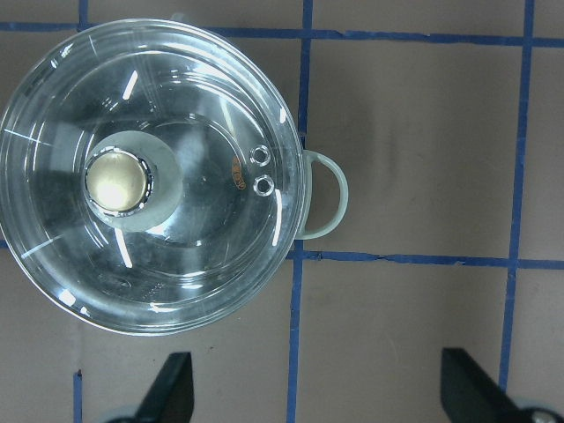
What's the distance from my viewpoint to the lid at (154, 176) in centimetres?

Looks like 26.5 centimeters.

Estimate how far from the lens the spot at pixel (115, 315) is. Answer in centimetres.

Estimated at 33.2 centimeters.

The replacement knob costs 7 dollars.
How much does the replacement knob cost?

7 dollars

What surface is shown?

It is a grey surface marked with a grid of blue lines.

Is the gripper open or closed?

Open

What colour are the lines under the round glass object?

Blue

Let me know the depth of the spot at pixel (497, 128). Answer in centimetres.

I'd say 43.9 centimeters.

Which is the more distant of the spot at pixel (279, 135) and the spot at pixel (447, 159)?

The more distant is the spot at pixel (447, 159).

